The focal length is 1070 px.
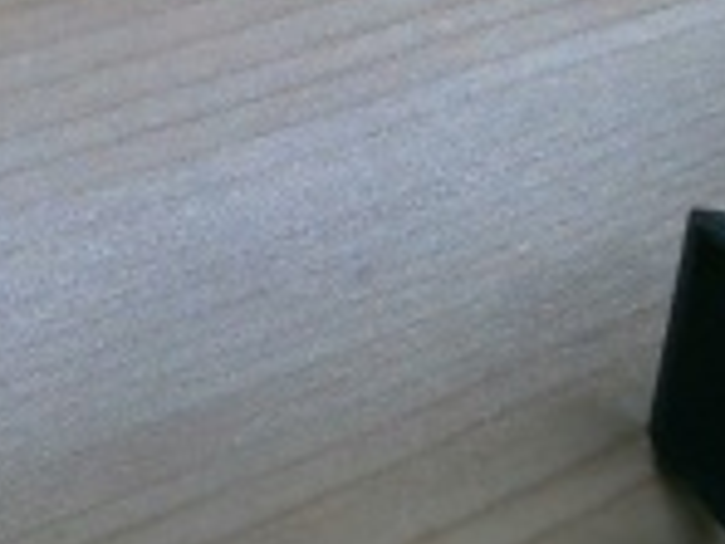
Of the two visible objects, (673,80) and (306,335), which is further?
(673,80)

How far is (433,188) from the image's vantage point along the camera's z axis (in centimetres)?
11.9

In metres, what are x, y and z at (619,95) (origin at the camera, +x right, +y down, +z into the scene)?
(0.028, -0.020, 0.129)

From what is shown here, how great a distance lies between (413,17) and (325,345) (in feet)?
0.140

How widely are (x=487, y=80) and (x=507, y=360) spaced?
3.3 centimetres

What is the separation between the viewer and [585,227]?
0.121 metres

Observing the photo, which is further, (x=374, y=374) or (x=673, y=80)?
(x=673, y=80)

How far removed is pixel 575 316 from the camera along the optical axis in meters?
0.116

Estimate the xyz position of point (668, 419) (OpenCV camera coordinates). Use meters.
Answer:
(0.027, 0.013, 0.109)

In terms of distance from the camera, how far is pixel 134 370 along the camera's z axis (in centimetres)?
10.3

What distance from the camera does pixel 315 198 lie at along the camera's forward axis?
11.5cm

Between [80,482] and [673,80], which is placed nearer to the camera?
[80,482]

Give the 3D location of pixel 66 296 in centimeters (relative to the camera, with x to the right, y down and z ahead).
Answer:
(-3.0, 0.3, 10.5)

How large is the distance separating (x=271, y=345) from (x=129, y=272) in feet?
0.053

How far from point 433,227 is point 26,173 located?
1.71 inches

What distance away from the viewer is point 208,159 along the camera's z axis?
11.4cm

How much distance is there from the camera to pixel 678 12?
0.446 feet

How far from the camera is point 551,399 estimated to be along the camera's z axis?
112 mm

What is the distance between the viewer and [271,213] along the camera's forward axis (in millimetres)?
113
